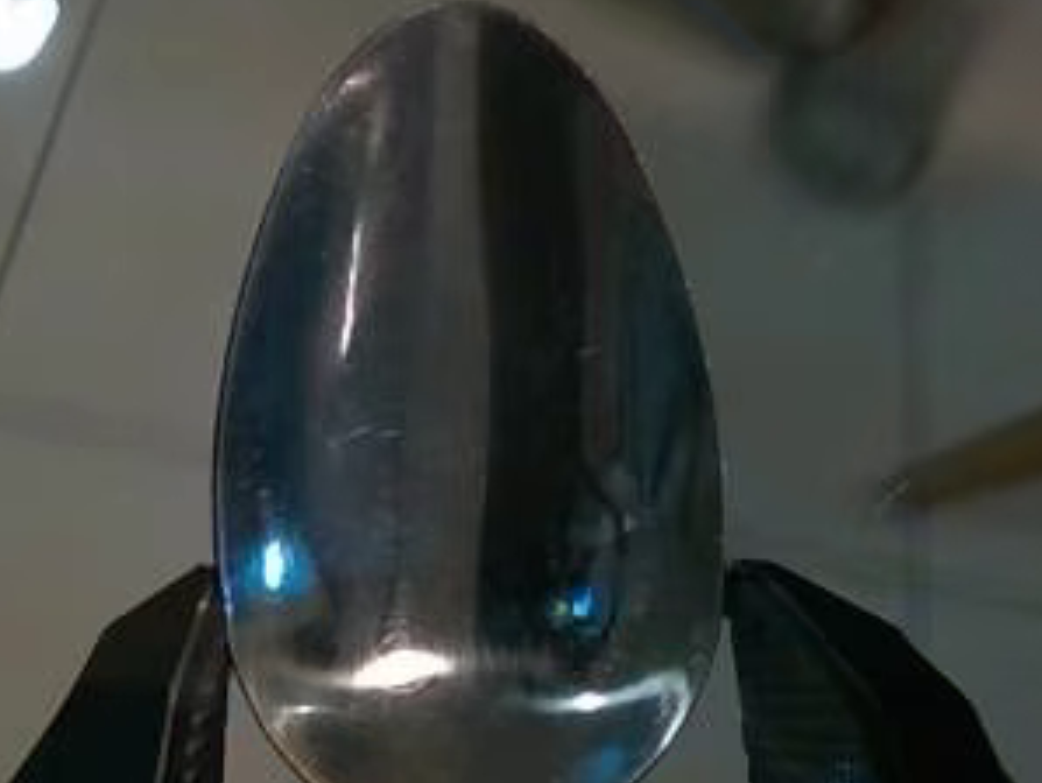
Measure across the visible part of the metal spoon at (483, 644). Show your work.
Actual span ~ 3.7 cm
Opposite edges: (235, 655), (714, 635)
Span in pixels = sqrt((714 - 235)**2 + (655 - 635)**2) = 479 px
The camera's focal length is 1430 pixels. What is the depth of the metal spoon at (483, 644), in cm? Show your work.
Depth = focal length * actual span / span in pixels = 1430 * 3.7 / 479 = 11.0 cm
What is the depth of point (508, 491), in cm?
10.2
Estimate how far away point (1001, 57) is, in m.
0.899
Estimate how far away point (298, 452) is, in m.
0.110
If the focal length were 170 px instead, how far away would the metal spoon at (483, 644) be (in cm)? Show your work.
Depth = focal length * actual span / span in pixels = 170 * 3.7 / 479 = 1.3 cm
